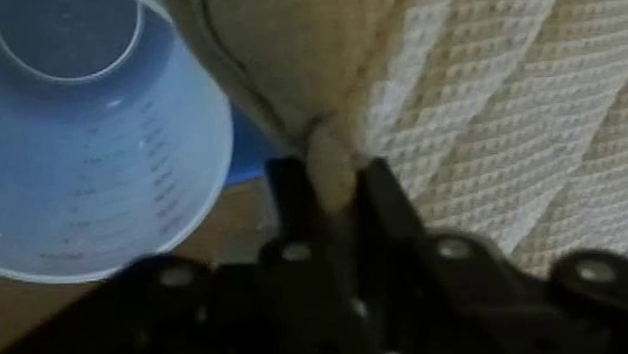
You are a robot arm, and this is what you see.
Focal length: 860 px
The surface at column 500, row 263 and the surface at column 40, row 264: how much farther off is the second one?
=> 197 millimetres
Please determine how far apart the surface at column 453, row 175 and the surface at column 500, row 263 are.
=> 63 millimetres
What is the Euclidean distance between the surface at column 154, row 85 and the surface at column 307, row 236?
=> 278 millimetres
i need the depth for the surface at column 453, row 175
=> 194 millimetres
How far does the surface at column 500, row 341 lie from the point of view of this shot?
=> 105 millimetres
